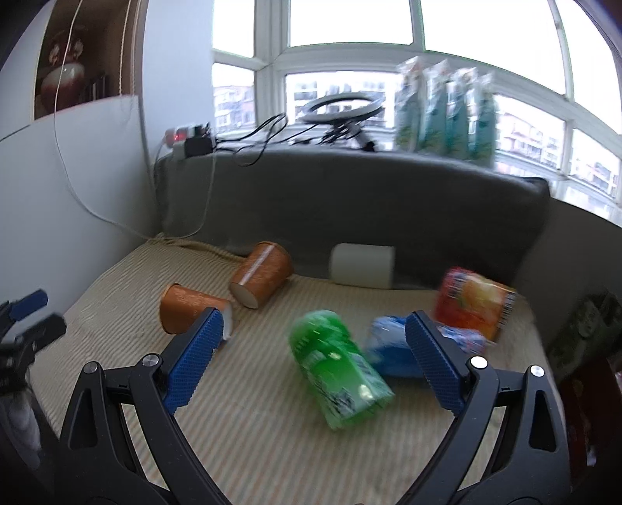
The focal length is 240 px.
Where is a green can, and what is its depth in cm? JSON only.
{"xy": [348, 390], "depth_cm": 17.2}
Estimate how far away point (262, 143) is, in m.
0.437
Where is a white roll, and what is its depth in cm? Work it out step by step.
Pixel: (361, 265)
Opposite edges: (330, 262), (393, 268)
Span in the image = √((393 − 330)² + (268 − 262)²) = 63 px
Physical span ≈ 10.2 cm
Depth = focal length × physical span ÷ span in the image = 240 × 10.2 ÷ 63 = 38.9 cm
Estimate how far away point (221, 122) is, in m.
0.886
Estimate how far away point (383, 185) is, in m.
0.354
